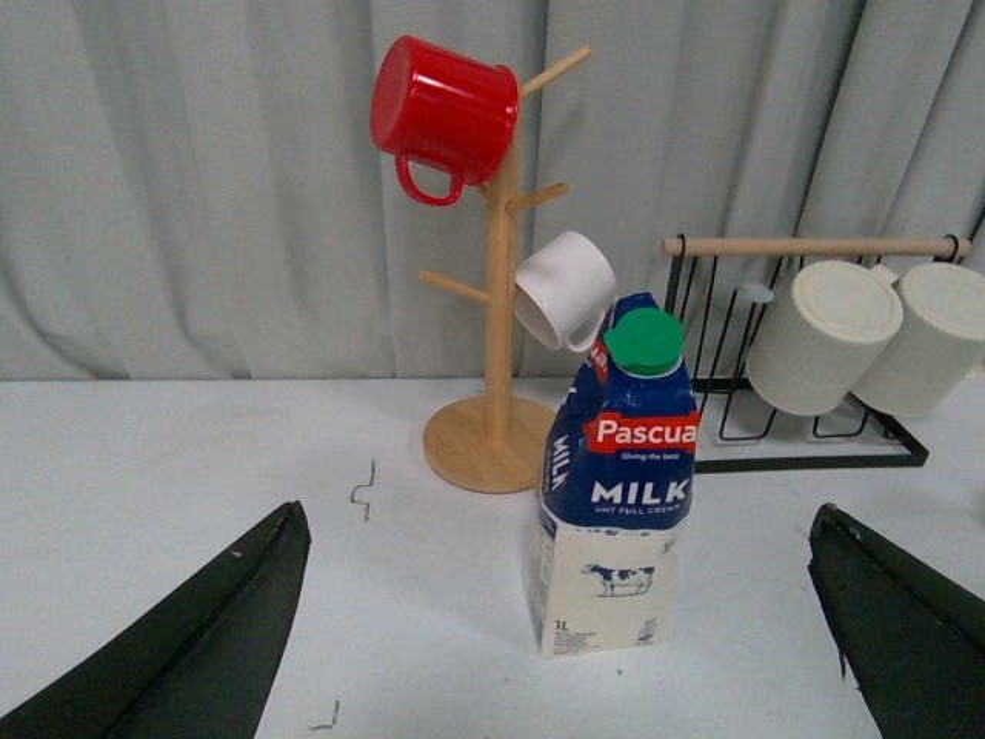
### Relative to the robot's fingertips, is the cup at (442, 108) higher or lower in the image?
Higher

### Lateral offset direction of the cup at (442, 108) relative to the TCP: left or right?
Left

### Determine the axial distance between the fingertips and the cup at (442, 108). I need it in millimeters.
296 mm

